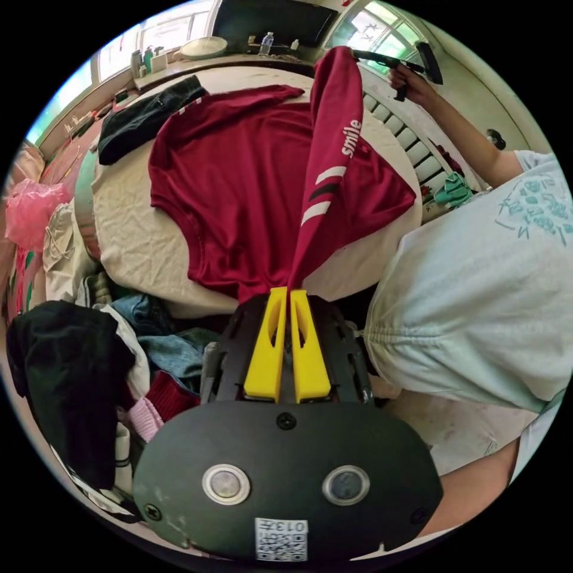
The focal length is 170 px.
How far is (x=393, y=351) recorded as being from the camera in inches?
9.60

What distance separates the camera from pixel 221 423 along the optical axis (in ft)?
0.142

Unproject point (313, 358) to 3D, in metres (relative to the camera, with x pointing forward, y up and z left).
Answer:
(0.074, -0.031, -0.011)

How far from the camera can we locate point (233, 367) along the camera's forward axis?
68 mm

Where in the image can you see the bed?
(131,221)

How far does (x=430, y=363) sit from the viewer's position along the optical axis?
6.98 inches

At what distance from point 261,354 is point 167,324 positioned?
0.307 m

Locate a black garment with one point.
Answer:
(143, 116)

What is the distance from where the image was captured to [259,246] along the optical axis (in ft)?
0.944

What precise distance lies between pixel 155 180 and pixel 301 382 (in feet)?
1.337

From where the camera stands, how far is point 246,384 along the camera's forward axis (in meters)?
0.062

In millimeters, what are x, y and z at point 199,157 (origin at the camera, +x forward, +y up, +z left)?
(267, 292, 196)

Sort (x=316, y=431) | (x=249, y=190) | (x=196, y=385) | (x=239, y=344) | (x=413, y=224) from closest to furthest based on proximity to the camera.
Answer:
(x=316, y=431) → (x=239, y=344) → (x=196, y=385) → (x=249, y=190) → (x=413, y=224)

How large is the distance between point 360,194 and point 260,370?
460 mm

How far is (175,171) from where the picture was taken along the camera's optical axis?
0.251m

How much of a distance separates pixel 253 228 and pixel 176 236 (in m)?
0.143

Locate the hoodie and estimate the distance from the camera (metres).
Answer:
(239, 179), 0.292 metres

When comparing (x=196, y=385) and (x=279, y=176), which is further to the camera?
(x=279, y=176)

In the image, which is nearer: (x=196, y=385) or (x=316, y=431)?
(x=316, y=431)

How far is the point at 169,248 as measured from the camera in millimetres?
248
